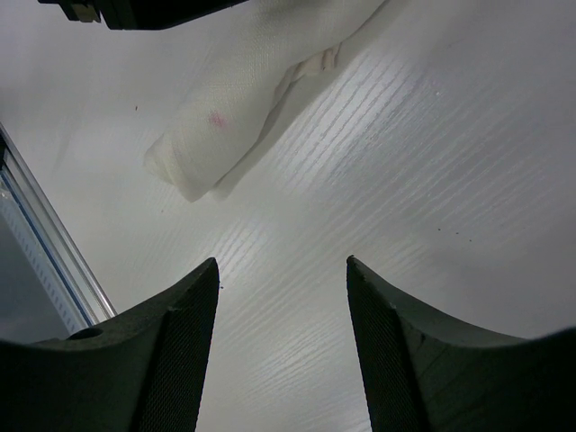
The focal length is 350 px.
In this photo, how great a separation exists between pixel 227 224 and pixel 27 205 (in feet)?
1.16

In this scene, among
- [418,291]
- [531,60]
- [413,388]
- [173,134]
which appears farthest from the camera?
[173,134]

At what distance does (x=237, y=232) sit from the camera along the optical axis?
0.24m

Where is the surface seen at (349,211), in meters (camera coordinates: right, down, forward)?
(0.034, -0.003, 0.190)

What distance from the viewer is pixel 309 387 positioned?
24.0 cm

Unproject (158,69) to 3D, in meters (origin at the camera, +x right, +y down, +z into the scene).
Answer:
(-0.090, -0.104, 0.247)

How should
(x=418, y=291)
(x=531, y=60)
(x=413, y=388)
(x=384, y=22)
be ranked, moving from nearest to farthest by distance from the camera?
(x=413, y=388), (x=531, y=60), (x=384, y=22), (x=418, y=291)

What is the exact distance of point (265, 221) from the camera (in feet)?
0.74

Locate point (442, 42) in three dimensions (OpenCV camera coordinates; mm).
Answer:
(65, -73, 145)

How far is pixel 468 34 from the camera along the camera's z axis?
5.49 inches

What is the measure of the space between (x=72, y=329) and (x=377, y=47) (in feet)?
1.61

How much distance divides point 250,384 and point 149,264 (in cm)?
13.7

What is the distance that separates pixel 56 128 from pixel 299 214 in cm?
29.8

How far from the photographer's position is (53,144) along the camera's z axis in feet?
1.21

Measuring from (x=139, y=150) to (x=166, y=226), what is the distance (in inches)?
2.55

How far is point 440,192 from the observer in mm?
160

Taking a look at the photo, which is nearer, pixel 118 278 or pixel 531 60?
pixel 531 60

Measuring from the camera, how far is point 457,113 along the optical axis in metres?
0.15

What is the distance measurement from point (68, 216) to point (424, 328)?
41.6 centimetres

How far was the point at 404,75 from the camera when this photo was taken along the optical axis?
0.514 ft

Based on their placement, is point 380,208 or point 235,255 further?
point 235,255

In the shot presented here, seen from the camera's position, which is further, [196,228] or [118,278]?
[118,278]

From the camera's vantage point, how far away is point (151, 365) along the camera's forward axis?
76 millimetres
